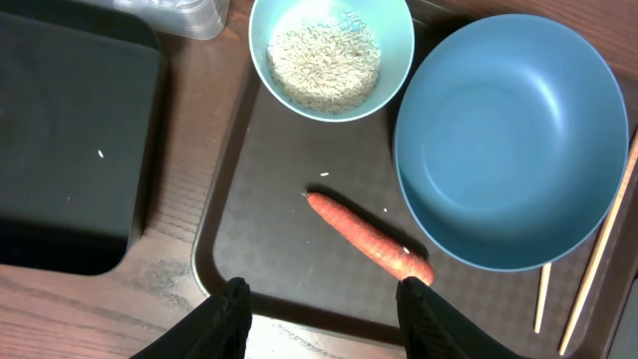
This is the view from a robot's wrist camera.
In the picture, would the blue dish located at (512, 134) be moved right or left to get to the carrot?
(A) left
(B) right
(A)

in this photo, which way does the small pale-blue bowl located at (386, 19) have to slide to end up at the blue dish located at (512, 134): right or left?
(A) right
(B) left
(A)

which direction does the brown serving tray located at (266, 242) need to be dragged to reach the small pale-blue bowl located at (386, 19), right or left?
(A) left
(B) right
(B)

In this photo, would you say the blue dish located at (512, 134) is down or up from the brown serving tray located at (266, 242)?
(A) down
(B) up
(B)

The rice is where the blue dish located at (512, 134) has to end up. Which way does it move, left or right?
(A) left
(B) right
(A)

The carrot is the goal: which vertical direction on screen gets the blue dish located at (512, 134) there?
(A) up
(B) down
(B)

